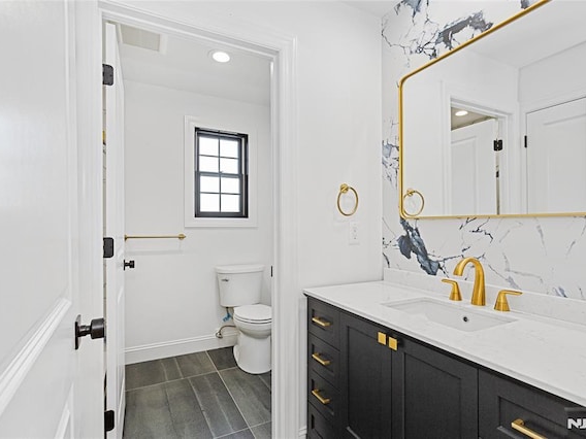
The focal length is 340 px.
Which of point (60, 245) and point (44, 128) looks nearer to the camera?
point (44, 128)

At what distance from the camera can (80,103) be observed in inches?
47.6

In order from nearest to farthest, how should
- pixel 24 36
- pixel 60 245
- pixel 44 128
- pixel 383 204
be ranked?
pixel 24 36 → pixel 44 128 → pixel 60 245 → pixel 383 204

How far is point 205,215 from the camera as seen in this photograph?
3218 mm

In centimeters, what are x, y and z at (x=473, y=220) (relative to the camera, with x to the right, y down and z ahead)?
(85, 0, 158)

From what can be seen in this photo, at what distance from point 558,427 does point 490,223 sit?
92 cm

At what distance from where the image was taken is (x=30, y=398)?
46 cm

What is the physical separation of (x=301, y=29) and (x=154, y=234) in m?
2.02

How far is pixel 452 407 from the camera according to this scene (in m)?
1.01

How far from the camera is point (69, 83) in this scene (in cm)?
79

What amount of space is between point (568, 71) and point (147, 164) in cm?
282

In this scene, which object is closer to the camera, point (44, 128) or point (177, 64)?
point (44, 128)

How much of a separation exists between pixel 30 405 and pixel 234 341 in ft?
9.69

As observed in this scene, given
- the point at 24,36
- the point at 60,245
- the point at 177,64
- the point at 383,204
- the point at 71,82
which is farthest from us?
the point at 177,64

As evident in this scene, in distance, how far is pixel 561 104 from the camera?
1258 mm

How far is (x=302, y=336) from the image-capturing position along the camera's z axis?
183 centimetres

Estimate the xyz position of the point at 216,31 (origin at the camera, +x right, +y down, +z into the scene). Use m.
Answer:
(-0.37, -0.90, 1.64)

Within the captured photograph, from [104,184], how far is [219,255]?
5.74 ft

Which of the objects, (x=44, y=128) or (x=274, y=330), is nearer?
(x=44, y=128)

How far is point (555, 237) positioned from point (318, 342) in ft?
3.70

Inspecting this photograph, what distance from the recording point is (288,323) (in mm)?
1791

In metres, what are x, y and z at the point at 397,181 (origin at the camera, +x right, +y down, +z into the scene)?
(0.62, -0.22, 1.98)

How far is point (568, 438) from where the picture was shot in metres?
0.74
